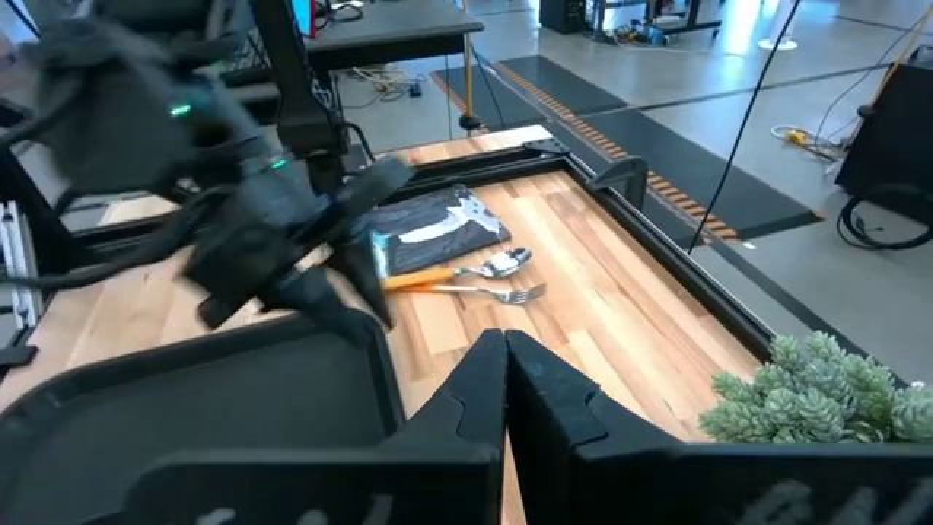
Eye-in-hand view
> Would a person facing the camera see the fork near (x=510, y=296) to the right of the plant near (x=821, y=395)?
yes
> From the camera's view, does putting your hand on the left side of the plant near (x=821, y=395) and pushing move the plant near (x=821, y=395) toward the fork near (x=510, y=296)?
no
> Sorting the fork near (x=510, y=296) and the plant near (x=821, y=395) by pixel row counted from the top, smallest first, which ends up first in the list: the fork near (x=510, y=296) or the plant near (x=821, y=395)?
the fork
> If a second camera were placed far out along the first camera's view direction, facing back at it, which object would it see as more distant, the fork near (x=510, y=296) or the plant near (x=821, y=395)?
the plant
